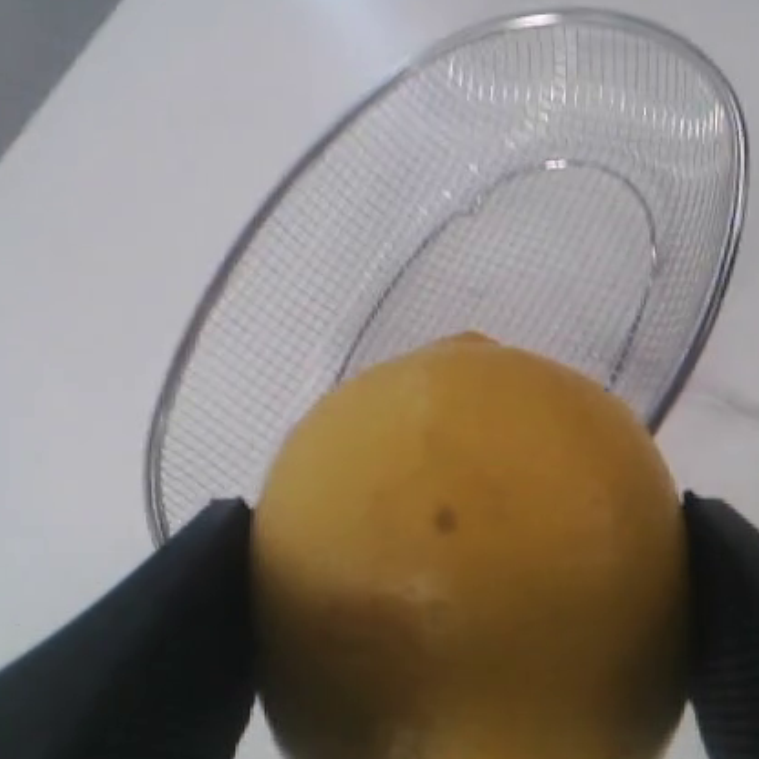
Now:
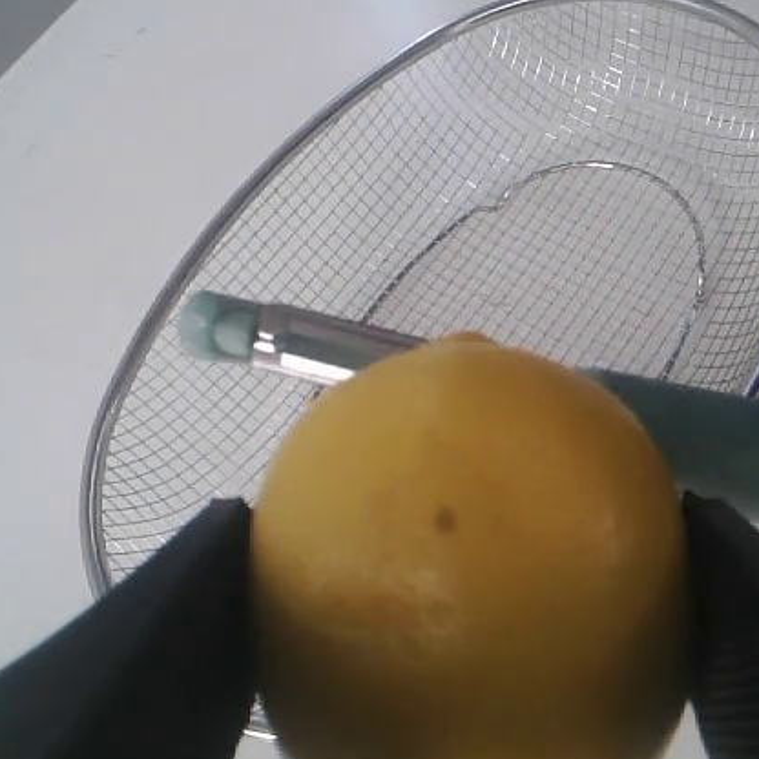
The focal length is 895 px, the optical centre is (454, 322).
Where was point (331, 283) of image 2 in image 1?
[334, 295]
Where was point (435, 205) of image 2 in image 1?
[416, 216]
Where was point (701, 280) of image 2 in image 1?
[654, 252]
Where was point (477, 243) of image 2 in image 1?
[457, 245]
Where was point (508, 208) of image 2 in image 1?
[481, 211]
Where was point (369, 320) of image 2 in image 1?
[371, 323]
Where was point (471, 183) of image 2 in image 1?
[446, 193]
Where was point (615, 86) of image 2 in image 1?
[562, 96]
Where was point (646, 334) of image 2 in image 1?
[612, 304]
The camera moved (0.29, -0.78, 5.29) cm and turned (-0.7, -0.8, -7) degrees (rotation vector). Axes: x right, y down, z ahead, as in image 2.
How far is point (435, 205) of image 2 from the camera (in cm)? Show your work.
In image 1: (416, 216)
Lens distortion: small
With the camera's turn undone = (416, 216) rotated by (0.7, 0.8, 7) degrees = (442, 202)
Shift in x = 442 − 435 = 7 px, too small to triangulate
Estimated depth ≈ 40.1 cm
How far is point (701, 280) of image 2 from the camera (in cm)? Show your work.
In image 1: (654, 252)
Lens distortion: small
With the camera's turn undone = (654, 252) rotated by (0.7, 0.8, 7) degrees = (675, 267)
Shift in x = 675 − 701 = -26 px
Pixels from centre = 675 − 454 = 221 px
Depth = (focal length × move right − pixels from centre × move ahead) ÷ shift = (895 × 0.29 − 221 × 5.29) ÷ (-26) = (259.55 − 1169.09) ÷ (-26) = -909.54 ÷ (-26) = 35.0 cm
